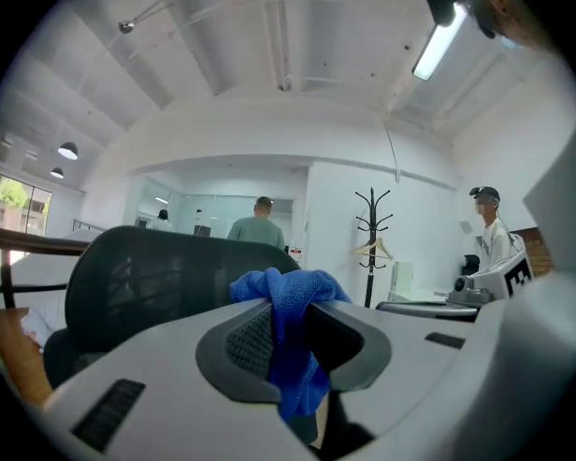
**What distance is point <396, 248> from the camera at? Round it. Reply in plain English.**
Along the camera's viewing axis, point <396, 248> is 130 cm out.

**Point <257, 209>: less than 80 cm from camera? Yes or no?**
no

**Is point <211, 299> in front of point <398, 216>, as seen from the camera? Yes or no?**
yes

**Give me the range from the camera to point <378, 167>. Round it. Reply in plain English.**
The scene depth at point <378, 167> is 142 cm.

